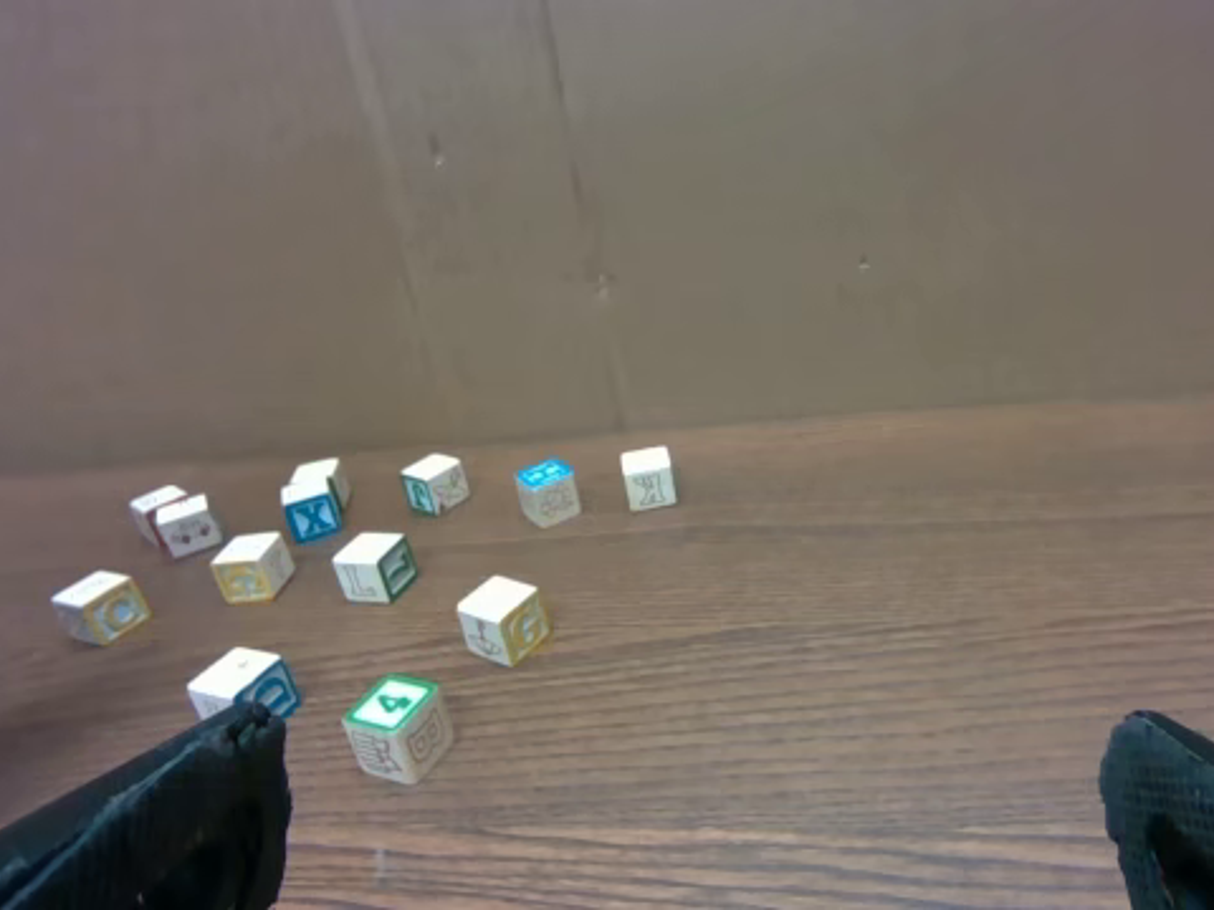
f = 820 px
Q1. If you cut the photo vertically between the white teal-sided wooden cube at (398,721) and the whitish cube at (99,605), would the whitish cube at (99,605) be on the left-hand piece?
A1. yes

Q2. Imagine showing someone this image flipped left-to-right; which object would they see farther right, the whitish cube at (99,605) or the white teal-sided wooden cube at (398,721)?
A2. the whitish cube

